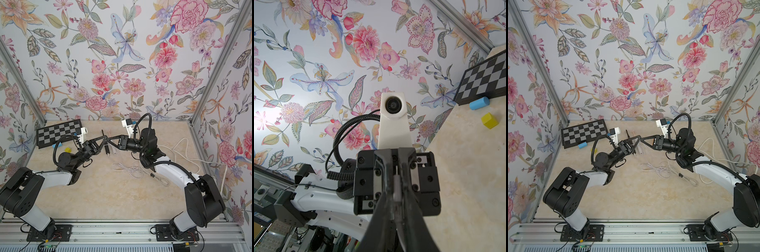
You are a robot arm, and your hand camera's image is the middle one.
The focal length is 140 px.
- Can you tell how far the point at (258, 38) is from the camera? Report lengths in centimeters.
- 61.5 cm
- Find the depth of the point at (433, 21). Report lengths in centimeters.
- 58.8 cm
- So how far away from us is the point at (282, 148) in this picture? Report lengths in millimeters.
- 746 mm
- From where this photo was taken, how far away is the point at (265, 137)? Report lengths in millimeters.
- 730 mm
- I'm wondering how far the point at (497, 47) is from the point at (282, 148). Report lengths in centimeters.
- 105.8 cm
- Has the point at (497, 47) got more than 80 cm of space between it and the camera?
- no
